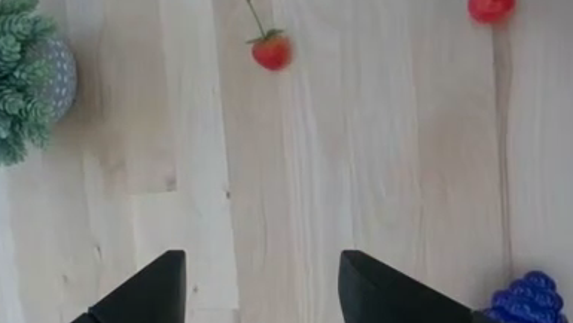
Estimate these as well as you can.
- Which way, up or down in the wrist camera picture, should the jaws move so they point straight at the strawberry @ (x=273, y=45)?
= up
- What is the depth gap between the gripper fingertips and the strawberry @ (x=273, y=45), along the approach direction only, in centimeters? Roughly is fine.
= 26
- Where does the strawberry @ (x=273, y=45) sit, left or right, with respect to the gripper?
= right
